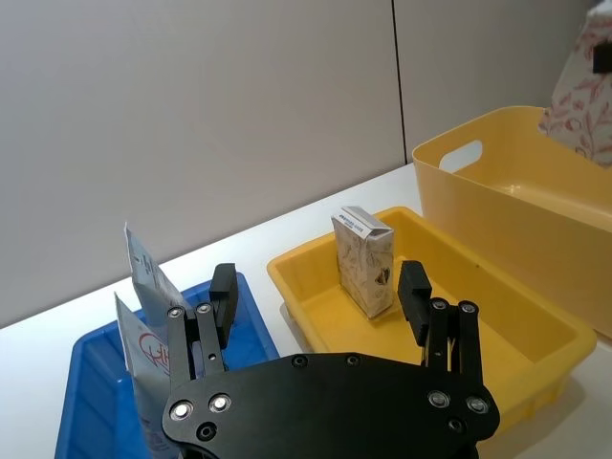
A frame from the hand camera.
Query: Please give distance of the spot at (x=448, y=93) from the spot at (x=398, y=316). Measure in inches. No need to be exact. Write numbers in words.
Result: twenty inches
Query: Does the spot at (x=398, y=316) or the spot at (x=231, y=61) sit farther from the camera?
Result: the spot at (x=231, y=61)
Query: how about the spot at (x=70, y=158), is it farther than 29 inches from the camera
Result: no
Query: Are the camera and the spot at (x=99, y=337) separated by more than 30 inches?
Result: no
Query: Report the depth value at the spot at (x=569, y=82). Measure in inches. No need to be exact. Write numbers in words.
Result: eleven inches
